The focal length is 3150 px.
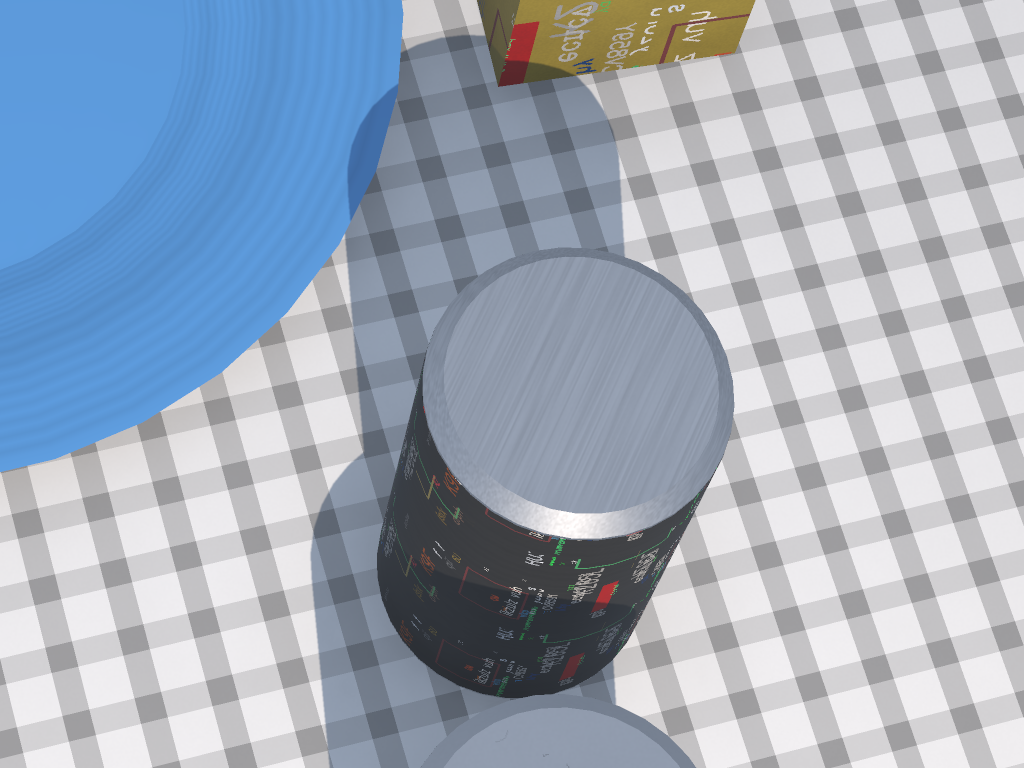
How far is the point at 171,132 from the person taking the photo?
0.80 meters

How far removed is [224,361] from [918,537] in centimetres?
17.8

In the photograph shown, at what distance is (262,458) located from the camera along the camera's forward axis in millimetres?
772

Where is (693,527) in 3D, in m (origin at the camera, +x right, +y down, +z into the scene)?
(0.045, 0.035, 0.779)

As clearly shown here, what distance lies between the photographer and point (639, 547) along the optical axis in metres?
0.66

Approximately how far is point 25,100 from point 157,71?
0.03 m

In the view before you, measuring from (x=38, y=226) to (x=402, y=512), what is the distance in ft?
0.46

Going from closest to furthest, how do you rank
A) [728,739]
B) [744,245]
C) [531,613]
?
[531,613] → [728,739] → [744,245]

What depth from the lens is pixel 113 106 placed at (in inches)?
31.45

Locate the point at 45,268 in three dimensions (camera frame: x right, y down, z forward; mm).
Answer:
(-115, -29, 778)

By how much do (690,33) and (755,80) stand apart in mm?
26

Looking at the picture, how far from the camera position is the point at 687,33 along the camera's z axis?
814 mm

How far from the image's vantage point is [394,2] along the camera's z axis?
0.81 meters

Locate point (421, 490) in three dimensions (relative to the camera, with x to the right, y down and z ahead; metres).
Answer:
(-0.019, 0.023, 0.678)

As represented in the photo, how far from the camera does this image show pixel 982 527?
78.8 centimetres

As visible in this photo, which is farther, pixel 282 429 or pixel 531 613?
pixel 282 429

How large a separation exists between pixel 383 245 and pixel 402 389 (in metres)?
0.04

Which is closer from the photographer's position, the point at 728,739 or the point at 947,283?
the point at 728,739

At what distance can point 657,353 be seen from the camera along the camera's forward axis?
0.66 m

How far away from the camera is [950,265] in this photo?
815 millimetres

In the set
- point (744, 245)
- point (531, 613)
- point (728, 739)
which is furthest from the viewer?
point (744, 245)

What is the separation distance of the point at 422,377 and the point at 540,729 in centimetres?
8.0
